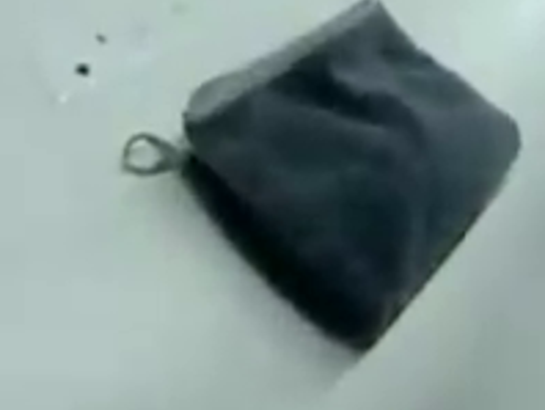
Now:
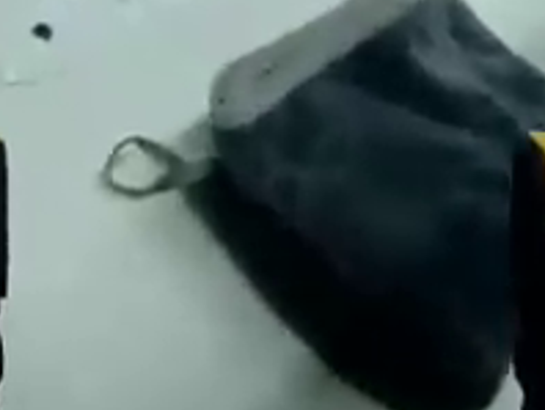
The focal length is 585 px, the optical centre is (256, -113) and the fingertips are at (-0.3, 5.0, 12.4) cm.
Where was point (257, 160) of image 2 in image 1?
[212, 142]
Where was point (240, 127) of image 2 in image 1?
[199, 127]
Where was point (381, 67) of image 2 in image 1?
[307, 80]
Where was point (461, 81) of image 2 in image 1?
[375, 88]
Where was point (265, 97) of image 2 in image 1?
[221, 102]
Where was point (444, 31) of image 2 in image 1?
[373, 52]
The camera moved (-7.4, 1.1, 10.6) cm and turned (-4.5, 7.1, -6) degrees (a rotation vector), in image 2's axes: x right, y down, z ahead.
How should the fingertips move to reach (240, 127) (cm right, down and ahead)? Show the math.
In image 1: (199, 127)
Lens distortion: significant, but it mostly cancels in the depth
Corrected for the turn = (199, 127) rotated by (4.5, -7.1, 6) degrees = (105, 69)
Shift in x = 105 − 240 = -135 px
Pixels from centre = 105 − 256 = -151 px
Depth = (focal length × move right − pixels from centre × move ahead) ÷ shift = (585 × (-7.4) − (-151) × 10.6) ÷ (-135) = (-4329 − (-1600.6)) ÷ (-135) = -2728.4 ÷ (-135) = 20.2 cm
Right of the camera ≈ -0.6 cm
Down from the camera ≈ 8.8 cm
From the fingertips = (right, down, depth) − fingertips = (-0.6, 8.8, 20.2) − (-0.3, 5.0, 12.4) = (-0.3, 3.8, 7.8) cm
Would the fingertips close on that exact spot? no
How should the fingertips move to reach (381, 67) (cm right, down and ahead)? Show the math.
In image 1: (307, 80)
Lens distortion: small
Corrected for the turn = (307, 80) rotated by (4.5, -7.1, 6) degrees = (217, 30)
Shift in x = 217 − 381 = -164 px
Pixels from centre = 217 − 256 = -39 px
Depth = (focal length × move right − pixels from centre × move ahead) ÷ shift = (585 × (-7.4) − (-39) × 10.6) ÷ (-164) = (-4329 − (-413.4)) ÷ (-164) = -3915.6 ÷ (-164) = 23.9 cm
Right of the camera ≈ 5.4 cm
Down from the camera ≈ 7.7 cm
From the fingertips = (right, down, depth) − fingertips = (5.4, 7.7, 23.9) − (-0.3, 5.0, 12.4) = (5.7, 2.7, 11.5) cm
Would the fingertips close on that exact spot? no
